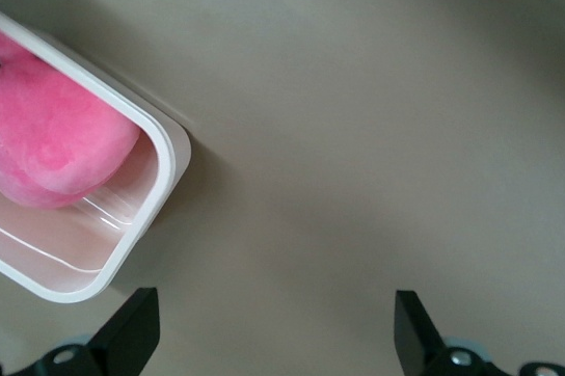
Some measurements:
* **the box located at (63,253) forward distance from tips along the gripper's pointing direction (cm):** 31.6
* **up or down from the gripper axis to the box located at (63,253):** down
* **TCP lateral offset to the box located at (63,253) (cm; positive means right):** -28.4
